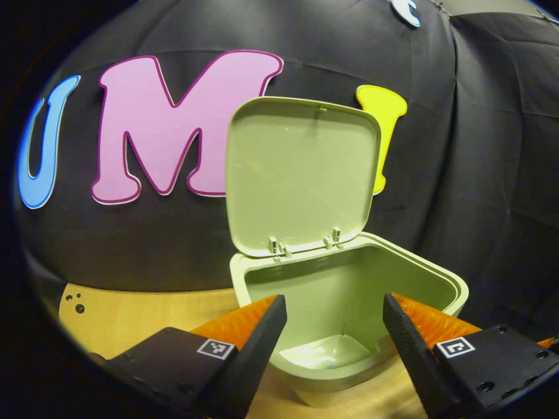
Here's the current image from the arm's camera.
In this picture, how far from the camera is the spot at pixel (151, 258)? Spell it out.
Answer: Forty-one centimetres
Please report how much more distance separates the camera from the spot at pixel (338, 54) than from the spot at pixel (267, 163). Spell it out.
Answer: Nine centimetres
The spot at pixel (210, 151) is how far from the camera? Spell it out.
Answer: Thirty-five centimetres
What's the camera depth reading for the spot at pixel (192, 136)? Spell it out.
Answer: Thirty-three centimetres
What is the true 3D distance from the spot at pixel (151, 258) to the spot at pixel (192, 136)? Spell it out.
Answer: Thirty centimetres
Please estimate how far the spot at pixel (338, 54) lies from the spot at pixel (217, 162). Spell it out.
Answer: Thirty-four centimetres
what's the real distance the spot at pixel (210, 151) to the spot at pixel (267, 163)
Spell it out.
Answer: Eighteen centimetres
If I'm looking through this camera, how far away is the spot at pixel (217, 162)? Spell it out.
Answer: Thirty-six centimetres
